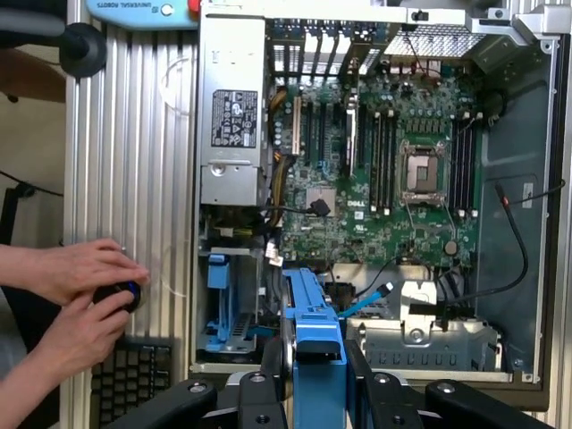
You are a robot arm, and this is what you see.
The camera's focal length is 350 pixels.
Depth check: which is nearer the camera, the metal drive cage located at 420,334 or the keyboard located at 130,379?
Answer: Pretty sure it's the metal drive cage.
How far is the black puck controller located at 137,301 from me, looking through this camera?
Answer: The depth is 54.9cm.
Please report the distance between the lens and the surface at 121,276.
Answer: I'd estimate 52.9cm.
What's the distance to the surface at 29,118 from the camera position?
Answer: I'd say 143.0cm.
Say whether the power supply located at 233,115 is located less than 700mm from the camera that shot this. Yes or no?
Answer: Yes.
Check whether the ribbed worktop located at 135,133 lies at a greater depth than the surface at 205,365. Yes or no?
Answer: Yes.
